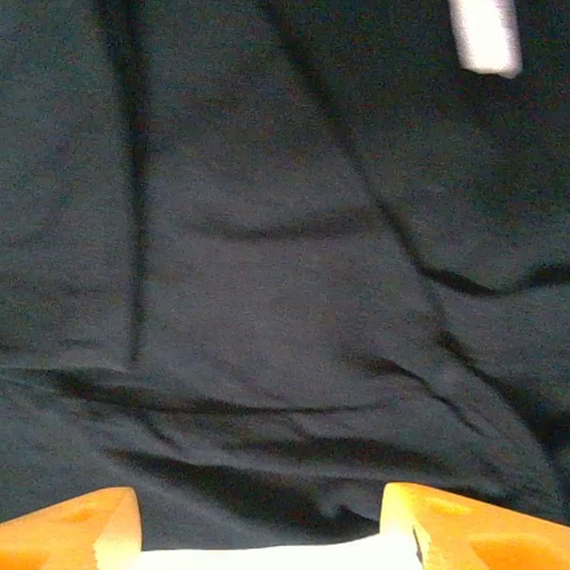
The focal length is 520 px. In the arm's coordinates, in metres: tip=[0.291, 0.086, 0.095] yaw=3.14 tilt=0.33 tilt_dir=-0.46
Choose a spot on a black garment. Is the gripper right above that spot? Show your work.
Black garment: at (225, 255)
Where the gripper would land: (334, 346)
Error right in the picture: about -0.037 m
Error up in the picture: about 0.029 m
Picture right, in the arm's axes = (cos(yaw), sin(yaw)) = (cos(3.14), sin(3.14)) = (-1.000, 0.002)
Picture up, in the arm's axes = (-sin(yaw), cos(yaw)) = (-0.002, -1.000)
Move = error right * picture right + error up * picture up = -0.037 * (-1.000, 0.002) + 0.029 * (-0.002, -1.000) = (0.037, -0.029) m
New position = tip + move = (0.291, 0.086) + (0.037, -0.029) = (0.328, 0.057) m
Distance to move = sqrt(0.037^2 + (-0.029)^2) = 0.047 m
Lined up (within 0.02 m)? 0.047 >= 0.02, so no
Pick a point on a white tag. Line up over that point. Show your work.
White tag: at (482, 15)
Where the gripper would land: (334, 346)
Error right in the picture: about 0.036 m
Error up in the picture: about 0.095 m
Picture right, in the arm's axes = (cos(yaw), sin(yaw)) = (cos(3.14), sin(3.14)) = (-1.000, 0.002)
Picture up, in the arm's axes = (-sin(yaw), cos(yaw)) = (-0.002, -1.000)
Move = error right * picture right + error up * picture up = 0.036 * (-1.000, 0.002) + 0.095 * (-0.002, -1.000) = (-0.036, -0.095) m
New position = tip + move = (0.291, 0.086) + (-0.036, -0.095) = (0.255, -0.009) m
Distance to move = sqrt((-0.036)^2 + (-0.095)^2) = 0.102 m
Lined up to begin with (within 0.02 m)? 0.102 >= 0.02, so no
